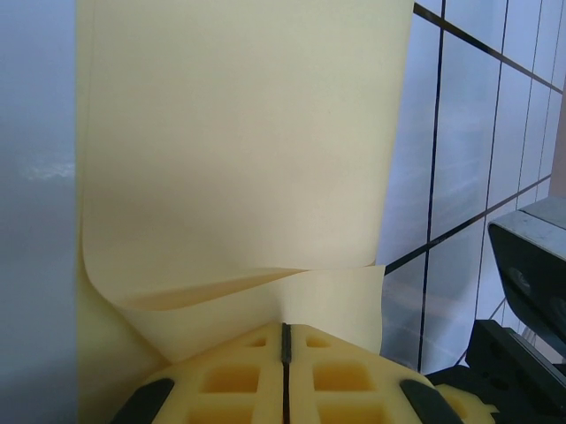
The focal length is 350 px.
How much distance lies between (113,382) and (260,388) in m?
0.028

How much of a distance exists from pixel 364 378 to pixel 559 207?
3.45 inches

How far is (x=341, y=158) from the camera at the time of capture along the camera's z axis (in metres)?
0.108

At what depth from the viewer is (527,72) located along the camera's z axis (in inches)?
10.80

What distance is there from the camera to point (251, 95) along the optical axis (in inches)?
3.15

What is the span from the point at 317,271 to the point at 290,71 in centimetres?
5.7

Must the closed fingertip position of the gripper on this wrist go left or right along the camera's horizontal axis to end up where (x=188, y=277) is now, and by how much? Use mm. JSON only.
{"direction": "left", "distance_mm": 21}

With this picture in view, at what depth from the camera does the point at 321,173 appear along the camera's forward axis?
0.102 metres

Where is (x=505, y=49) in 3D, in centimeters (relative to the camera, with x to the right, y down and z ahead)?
(14.3, -10.6, 22.1)

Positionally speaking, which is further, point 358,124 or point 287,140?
point 358,124

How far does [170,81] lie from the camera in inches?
2.59

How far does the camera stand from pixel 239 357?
0.072 m

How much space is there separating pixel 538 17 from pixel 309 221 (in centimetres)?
30.5

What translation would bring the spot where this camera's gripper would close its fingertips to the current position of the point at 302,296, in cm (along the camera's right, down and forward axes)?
(0.5, -1.0, 0.9)

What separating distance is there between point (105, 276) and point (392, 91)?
0.362 ft

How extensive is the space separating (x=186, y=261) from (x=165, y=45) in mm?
42

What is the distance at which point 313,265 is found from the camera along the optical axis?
105 millimetres

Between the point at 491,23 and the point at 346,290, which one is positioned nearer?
the point at 346,290

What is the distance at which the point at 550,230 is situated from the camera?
10.0 centimetres

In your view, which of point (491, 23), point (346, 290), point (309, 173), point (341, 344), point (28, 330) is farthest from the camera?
point (491, 23)

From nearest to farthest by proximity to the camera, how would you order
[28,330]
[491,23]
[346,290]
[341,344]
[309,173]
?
1. [28,330]
2. [341,344]
3. [309,173]
4. [346,290]
5. [491,23]

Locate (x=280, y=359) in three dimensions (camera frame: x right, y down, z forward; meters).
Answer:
(0.000, 0.030, 0.072)

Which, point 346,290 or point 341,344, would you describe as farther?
point 346,290

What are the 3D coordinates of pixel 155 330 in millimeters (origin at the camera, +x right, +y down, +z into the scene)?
(-25, 23, 70)

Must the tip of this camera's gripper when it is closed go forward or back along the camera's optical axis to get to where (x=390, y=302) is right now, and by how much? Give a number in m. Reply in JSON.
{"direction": "forward", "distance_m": 0.054}

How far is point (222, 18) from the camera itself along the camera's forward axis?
7.2 centimetres

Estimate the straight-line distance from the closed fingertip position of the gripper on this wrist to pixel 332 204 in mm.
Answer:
42
